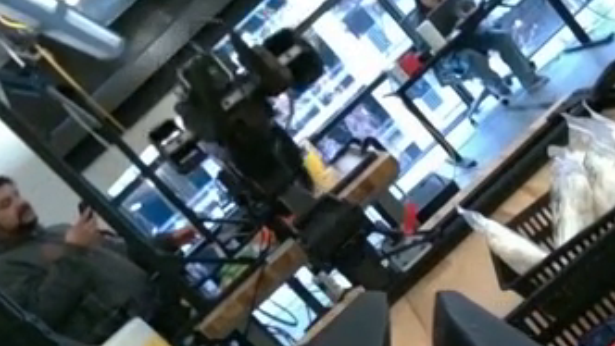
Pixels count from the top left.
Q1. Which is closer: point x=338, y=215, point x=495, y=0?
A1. Between point x=338, y=215 and point x=495, y=0, the one closer to the camera is point x=338, y=215.

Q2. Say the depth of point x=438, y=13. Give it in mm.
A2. Measured from the camera, point x=438, y=13 is 3950 mm away.

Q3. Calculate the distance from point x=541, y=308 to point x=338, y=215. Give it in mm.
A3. The 3D distance between point x=541, y=308 and point x=338, y=215 comes to 367 mm.

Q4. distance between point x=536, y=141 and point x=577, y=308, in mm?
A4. Measured in 3D, the distance from point x=536, y=141 to point x=577, y=308 is 441 mm.

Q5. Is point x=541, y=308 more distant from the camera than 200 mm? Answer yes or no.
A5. yes

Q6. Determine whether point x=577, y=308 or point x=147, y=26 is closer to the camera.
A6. Of point x=147, y=26 and point x=577, y=308, the one nearer the lens is point x=577, y=308.

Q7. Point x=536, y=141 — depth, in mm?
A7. The photo places point x=536, y=141 at a depth of 793 mm.

